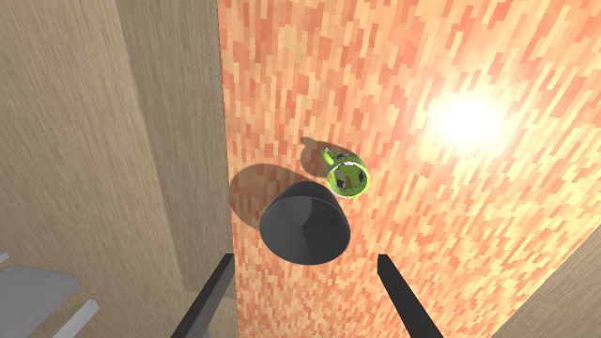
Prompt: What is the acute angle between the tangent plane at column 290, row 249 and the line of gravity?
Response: 14°

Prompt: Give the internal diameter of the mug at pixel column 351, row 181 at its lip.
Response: 6cm

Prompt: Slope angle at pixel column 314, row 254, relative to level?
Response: 77°

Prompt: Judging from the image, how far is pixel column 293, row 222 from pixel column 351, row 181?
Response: 17cm

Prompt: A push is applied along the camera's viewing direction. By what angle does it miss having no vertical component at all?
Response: 61°

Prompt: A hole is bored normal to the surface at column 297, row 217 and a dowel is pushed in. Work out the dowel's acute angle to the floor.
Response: 90°

